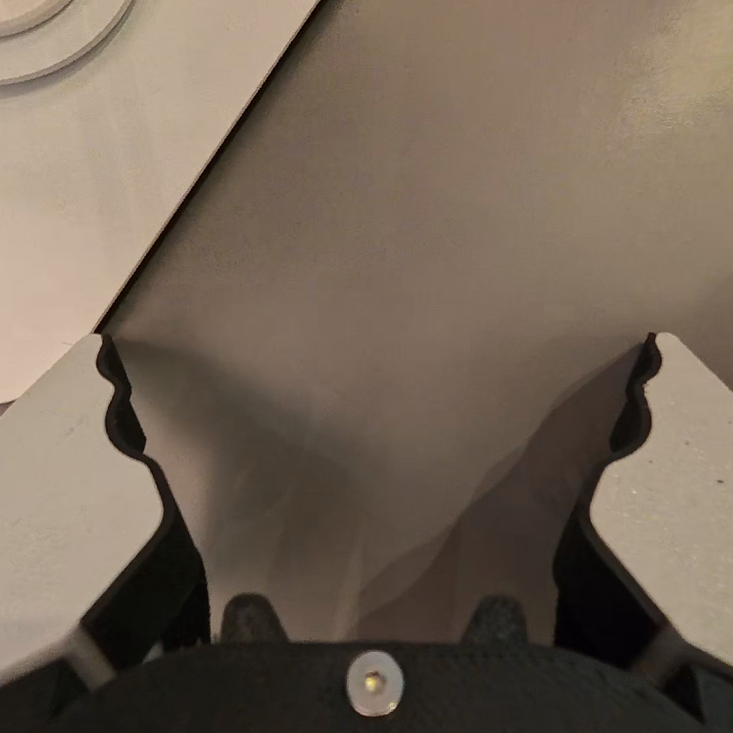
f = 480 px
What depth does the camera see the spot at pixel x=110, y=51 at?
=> The camera is 13.3 cm from the spot at pixel x=110, y=51.
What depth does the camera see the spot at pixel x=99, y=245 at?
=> The camera is 13.1 cm from the spot at pixel x=99, y=245.
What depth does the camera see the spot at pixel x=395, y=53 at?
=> The camera is 13.5 cm from the spot at pixel x=395, y=53.
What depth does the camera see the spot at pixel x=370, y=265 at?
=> The camera is 13.3 cm from the spot at pixel x=370, y=265.
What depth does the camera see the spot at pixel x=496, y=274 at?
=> The camera is 13.2 cm from the spot at pixel x=496, y=274.
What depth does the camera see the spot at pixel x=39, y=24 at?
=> The camera is 13.0 cm from the spot at pixel x=39, y=24.
